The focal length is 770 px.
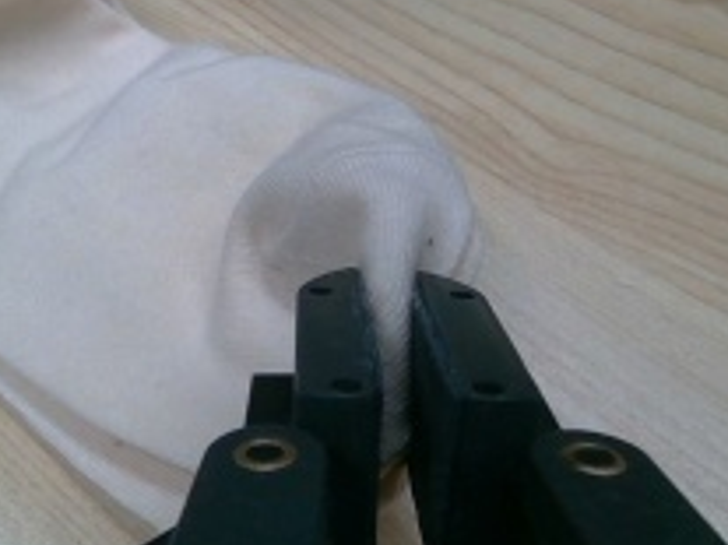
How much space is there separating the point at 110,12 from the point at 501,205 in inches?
3.67

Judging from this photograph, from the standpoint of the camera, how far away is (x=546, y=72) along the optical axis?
0.170 m

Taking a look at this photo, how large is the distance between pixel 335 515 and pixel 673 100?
128mm

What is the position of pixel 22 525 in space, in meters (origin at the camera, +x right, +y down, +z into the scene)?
(-0.054, 0.040, 0.116)

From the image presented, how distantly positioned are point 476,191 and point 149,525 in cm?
8.8

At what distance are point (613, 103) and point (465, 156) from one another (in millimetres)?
35

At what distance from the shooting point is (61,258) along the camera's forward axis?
0.122 meters

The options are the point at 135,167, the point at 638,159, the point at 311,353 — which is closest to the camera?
the point at 311,353

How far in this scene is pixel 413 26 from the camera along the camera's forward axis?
0.178 meters

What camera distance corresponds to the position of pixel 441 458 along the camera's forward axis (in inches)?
3.07

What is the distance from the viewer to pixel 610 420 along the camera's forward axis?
0.126m

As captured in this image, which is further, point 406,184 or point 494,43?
point 494,43

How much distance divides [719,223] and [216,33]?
0.376 feet

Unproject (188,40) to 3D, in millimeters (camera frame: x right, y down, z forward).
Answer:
(-41, -53, 176)

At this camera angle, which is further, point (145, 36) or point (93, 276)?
point (145, 36)

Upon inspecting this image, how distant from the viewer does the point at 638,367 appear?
131 mm

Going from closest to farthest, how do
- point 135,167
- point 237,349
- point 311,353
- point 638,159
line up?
point 311,353 → point 237,349 → point 135,167 → point 638,159

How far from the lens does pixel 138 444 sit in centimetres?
10.2

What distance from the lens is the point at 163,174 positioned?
12.9 centimetres

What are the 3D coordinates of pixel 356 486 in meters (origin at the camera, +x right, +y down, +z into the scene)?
(-0.001, 0.021, 0.074)

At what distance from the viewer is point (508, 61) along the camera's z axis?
0.172 metres

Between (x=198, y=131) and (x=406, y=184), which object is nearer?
(x=406, y=184)

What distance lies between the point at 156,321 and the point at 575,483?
69 mm
